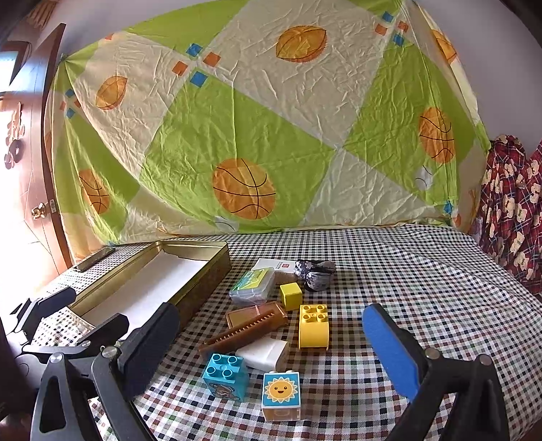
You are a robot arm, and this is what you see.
the sun block near (280, 395) vs the spot at (383, 238) farther	the spot at (383, 238)
the spot at (288, 148) camera depth	508 mm
depth separation the spot at (237, 394) to the spot at (392, 253)	261 mm
closer one (the spot at (222, 129), the spot at (283, 401))	the spot at (283, 401)
the spot at (353, 59) depth (from camera)	430 mm
